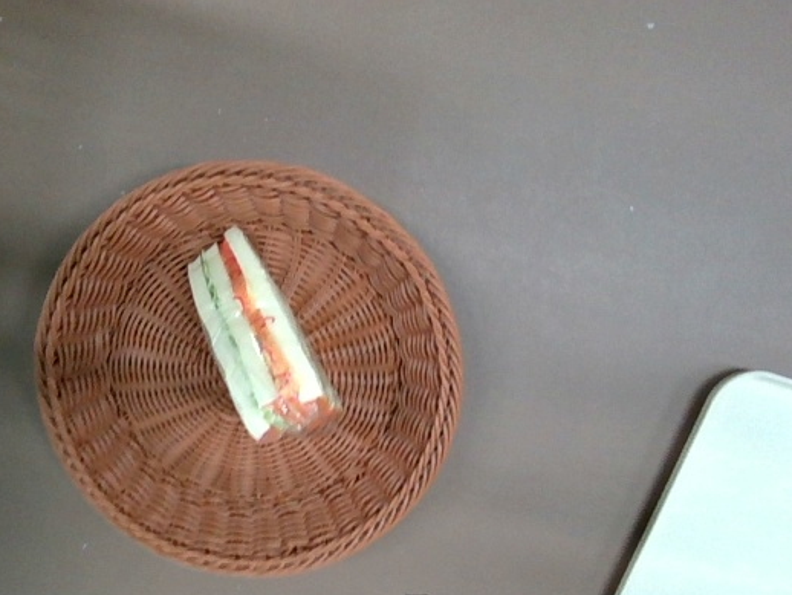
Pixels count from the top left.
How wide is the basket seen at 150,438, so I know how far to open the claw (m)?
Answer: 0.289 meters
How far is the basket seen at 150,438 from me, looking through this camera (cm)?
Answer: 45.9 centimeters
